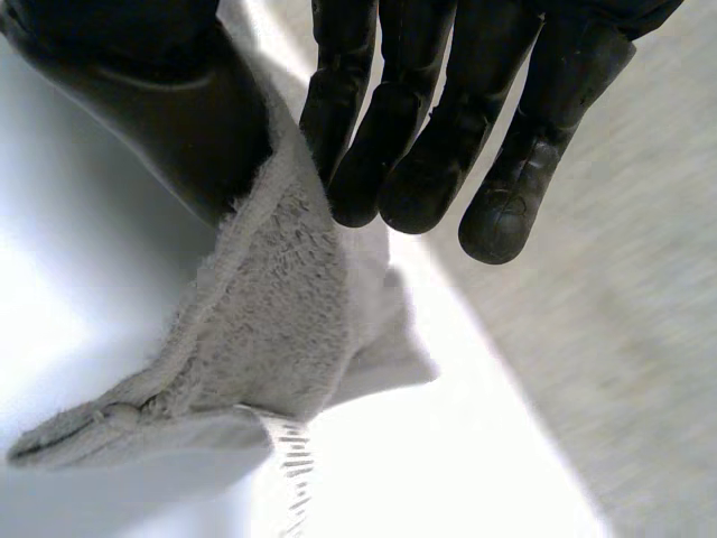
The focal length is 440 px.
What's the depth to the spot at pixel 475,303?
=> 62.0 centimetres
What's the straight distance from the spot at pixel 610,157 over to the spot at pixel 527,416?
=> 33.8 centimetres
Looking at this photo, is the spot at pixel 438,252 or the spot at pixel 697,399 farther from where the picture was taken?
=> the spot at pixel 438,252
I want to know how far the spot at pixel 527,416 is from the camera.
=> 56.9 centimetres
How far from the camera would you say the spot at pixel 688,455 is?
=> 50.1 centimetres
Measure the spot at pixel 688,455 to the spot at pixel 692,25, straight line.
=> 47.8 centimetres
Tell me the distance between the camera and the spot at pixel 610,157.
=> 52.1 centimetres
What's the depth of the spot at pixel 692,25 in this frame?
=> 47.3 centimetres
